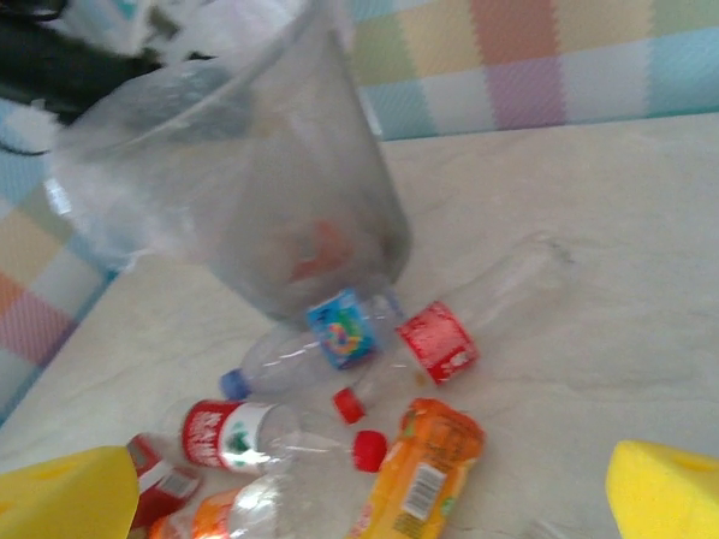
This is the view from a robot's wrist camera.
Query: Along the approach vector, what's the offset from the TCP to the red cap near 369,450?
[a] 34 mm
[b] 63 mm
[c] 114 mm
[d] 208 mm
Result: d
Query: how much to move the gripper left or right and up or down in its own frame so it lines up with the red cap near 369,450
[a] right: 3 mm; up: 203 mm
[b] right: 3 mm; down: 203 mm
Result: b
